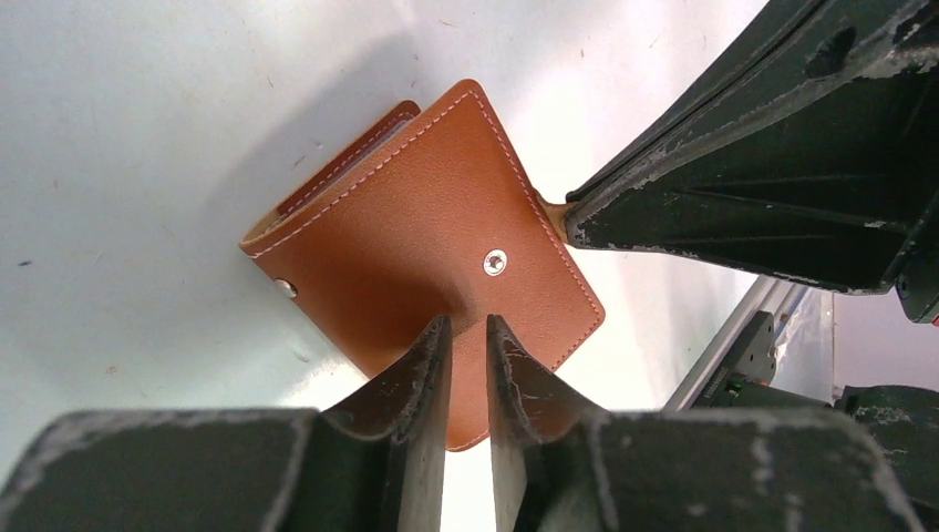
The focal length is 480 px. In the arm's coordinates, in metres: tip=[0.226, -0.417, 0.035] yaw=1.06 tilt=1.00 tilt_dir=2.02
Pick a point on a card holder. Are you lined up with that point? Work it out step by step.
Card holder: pixel (412, 237)
Going straight down, the gripper lands at: (415, 310)
Error right in the picture: about -0.018 m
Error up in the picture: about 0.028 m
Picture right, in the arm's axes = (cos(yaw), sin(yaw)) = (cos(1.06), sin(1.06)) = (0.489, 0.872)
Picture up, in the arm's axes = (-sin(yaw), cos(yaw)) = (-0.872, 0.489)
Move = error right * picture right + error up * picture up = -0.018 * (0.489, 0.872) + 0.028 * (-0.872, 0.489) = (-0.033, -0.002) m
Target = tip + move = (0.226, -0.417) + (-0.033, -0.002) = (0.193, -0.419) m
Distance to move = sqrt((-0.033)^2 + (-0.002)^2) = 0.033 m
Lined up (within 0.02 m)? 0.033 >= 0.02, so no
